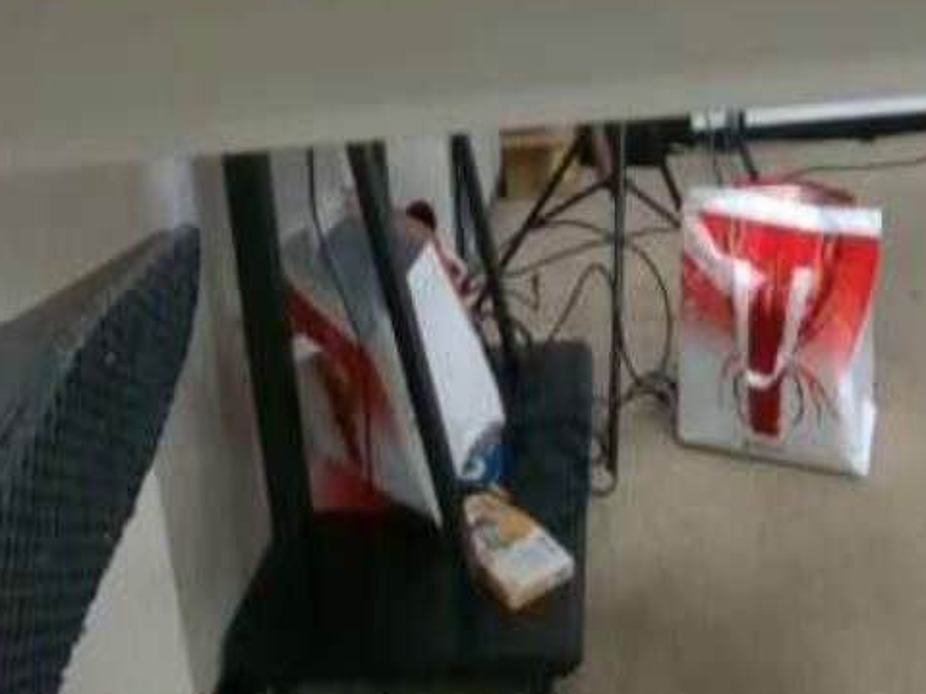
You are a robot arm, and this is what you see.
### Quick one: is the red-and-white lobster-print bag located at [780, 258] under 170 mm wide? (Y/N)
N

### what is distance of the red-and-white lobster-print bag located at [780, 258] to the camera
136 cm

